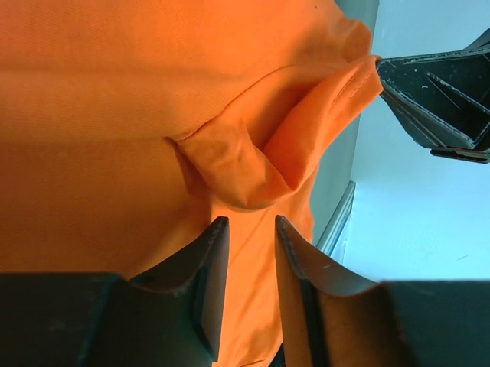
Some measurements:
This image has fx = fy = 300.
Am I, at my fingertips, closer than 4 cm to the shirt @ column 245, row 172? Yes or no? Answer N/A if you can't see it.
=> Yes
